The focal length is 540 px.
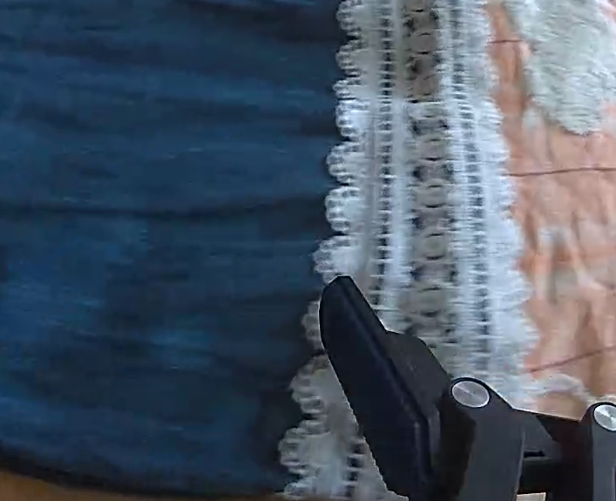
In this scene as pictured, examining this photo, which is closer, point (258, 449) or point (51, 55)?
point (258, 449)

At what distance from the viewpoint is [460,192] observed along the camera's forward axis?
0.574 feet

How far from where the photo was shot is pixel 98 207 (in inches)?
6.63

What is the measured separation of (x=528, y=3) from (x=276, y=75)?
159mm

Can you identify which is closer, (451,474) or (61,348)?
(451,474)

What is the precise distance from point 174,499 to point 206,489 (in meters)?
0.016

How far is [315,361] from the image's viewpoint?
156mm

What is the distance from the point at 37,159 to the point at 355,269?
0.119 meters

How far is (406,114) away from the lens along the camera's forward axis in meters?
0.193

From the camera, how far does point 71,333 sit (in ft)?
0.501

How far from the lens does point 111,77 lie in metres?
0.192

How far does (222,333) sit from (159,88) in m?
0.099

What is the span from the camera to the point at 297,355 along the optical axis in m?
0.156

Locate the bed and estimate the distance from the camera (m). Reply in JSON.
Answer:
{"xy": [554, 133], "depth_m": 0.216}

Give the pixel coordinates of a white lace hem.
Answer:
[406,186]

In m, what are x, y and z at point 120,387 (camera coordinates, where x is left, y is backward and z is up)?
(0.053, -0.148, -0.042)

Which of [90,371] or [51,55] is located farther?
[51,55]

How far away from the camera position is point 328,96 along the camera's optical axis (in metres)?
0.197

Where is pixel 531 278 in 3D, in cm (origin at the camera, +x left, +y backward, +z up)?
(-8.2, -18.4, -1.3)
